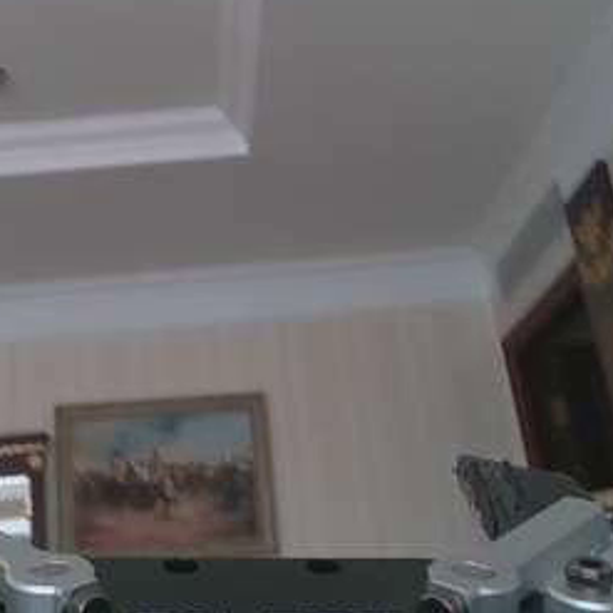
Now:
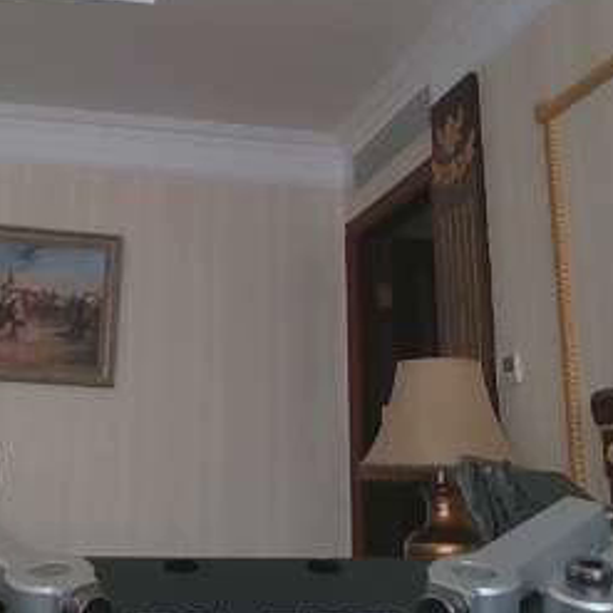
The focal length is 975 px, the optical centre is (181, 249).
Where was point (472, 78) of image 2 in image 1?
[602, 167]
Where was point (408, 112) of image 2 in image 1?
[543, 210]
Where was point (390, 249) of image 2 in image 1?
[557, 359]
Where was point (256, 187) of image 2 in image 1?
[396, 316]
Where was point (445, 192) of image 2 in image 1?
[598, 295]
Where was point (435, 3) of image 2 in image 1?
[543, 95]
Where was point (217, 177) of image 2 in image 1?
[352, 313]
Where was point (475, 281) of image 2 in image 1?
out of view
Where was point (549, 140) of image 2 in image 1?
out of view
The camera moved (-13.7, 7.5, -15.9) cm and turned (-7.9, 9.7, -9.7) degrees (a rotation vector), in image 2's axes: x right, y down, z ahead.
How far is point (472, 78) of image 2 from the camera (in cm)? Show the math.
In image 1: (602, 167)
Lens distortion: small
With the camera's turn undone = (602, 167) rotated by (7.9, -9.7, 9.7) degrees = (442, 94)
Shift in x = 442 − 472 = -30 px
Pixels from centre = 442 − 181 = 261 px
Depth = (focal length × move right − pixels from centre × move ahead) ÷ shift = (975 × (-13.7) − 261 × (-15.9)) ÷ (-30) = (-13357.5 − (-4149.9)) ÷ (-30) = -9207.6 ÷ (-30) = 306.9 cm
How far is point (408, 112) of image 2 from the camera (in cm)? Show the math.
In image 1: (543, 210)
Lens distortion: small
With the camera's turn undone = (543, 210) rotated by (7.9, -9.7, 9.7) degrees = (380, 125)
Shift in x = 380 − 408 = -28 px
Pixels from centre = 380 − 181 = 199 px
Depth = (focal length × move right − pixels from centre × move ahead) ÷ shift = (975 × (-13.7) − 199 × (-15.9)) ÷ (-28) = (-13357.5 − (-3164.1)) ÷ (-28) = -10193.4 ÷ (-28) = 364.1 cm
